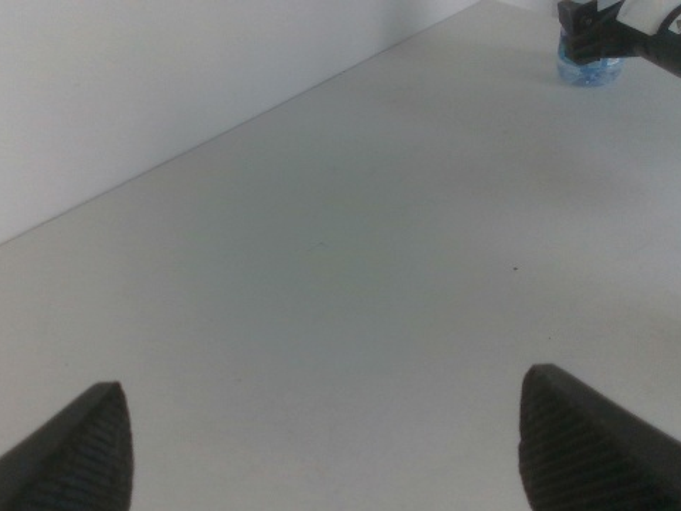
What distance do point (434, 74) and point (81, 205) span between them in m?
0.405

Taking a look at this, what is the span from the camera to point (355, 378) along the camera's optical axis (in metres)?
0.436

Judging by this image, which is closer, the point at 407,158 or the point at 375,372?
the point at 375,372

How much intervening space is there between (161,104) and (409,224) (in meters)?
0.271

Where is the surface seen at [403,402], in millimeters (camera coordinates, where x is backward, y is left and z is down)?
(-419, -41, 95)

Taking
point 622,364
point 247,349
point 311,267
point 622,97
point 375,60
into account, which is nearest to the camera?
point 622,364

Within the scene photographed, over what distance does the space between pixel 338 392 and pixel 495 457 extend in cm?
10.6

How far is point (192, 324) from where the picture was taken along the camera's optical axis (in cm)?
48.7

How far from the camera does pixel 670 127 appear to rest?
608 millimetres

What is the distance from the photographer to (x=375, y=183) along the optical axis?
1.940 feet

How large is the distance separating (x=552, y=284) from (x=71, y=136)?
43.0 centimetres

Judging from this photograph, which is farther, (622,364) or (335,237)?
(335,237)

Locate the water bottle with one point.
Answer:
[590, 68]

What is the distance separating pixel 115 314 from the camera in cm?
50.3

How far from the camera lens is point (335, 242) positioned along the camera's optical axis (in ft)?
1.767

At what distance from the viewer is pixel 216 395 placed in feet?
1.432

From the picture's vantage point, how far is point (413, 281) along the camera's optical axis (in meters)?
0.497

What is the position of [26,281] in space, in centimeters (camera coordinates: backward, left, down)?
(-54.3, 27.0, 2.3)
